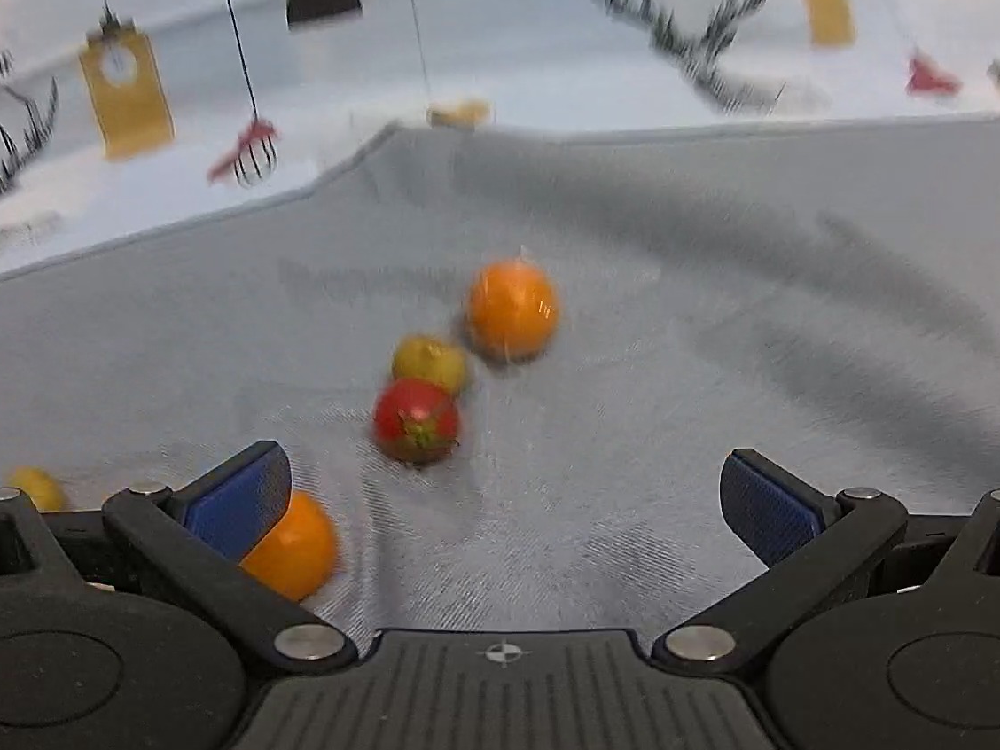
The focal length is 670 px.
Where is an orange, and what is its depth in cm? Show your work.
Position in the image: (510, 297)
Opposite edges: (512, 259), (512, 359)
Size in pixels = 359 - 259 = 100 px
Actual size: about 3.9 cm
Distance = focal length * actual size / size in pixels = 670 * 3.9 / 100 = 26.1 cm
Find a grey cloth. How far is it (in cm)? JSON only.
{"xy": [943, 313], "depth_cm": 21.6}
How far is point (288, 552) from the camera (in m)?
0.164
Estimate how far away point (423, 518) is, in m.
0.192
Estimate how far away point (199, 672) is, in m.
0.049
